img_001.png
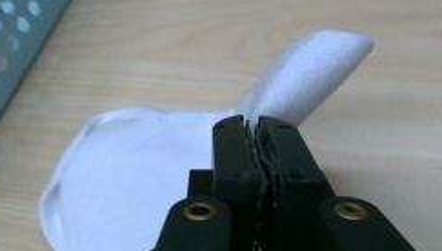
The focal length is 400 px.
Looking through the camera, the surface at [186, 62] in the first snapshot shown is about 221 millimeters away.
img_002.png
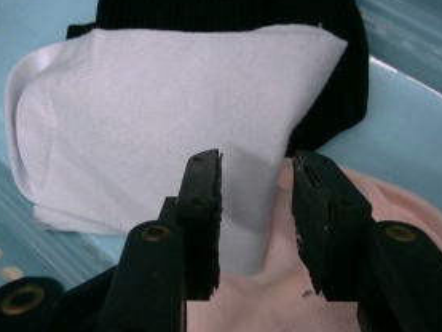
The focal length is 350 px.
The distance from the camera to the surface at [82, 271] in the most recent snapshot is 168 millimeters.
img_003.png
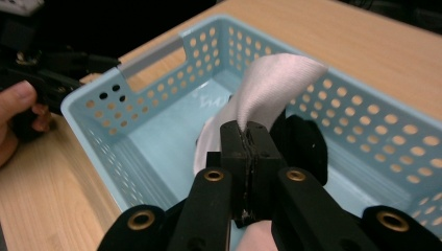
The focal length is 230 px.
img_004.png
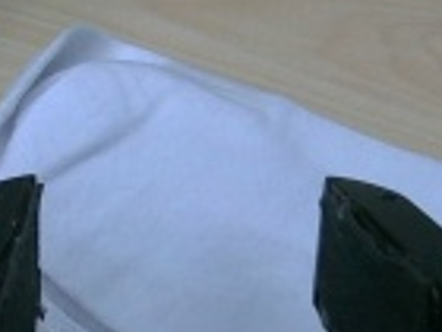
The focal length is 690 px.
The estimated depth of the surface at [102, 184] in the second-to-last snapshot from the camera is 249 millimeters.
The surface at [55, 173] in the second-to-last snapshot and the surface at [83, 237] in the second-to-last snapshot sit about 89 millimeters from each other.
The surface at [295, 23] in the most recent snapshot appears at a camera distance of 227 millimeters.
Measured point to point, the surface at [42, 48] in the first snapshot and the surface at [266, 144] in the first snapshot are 216 millimeters apart.
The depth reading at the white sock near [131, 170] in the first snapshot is 186 millimeters.
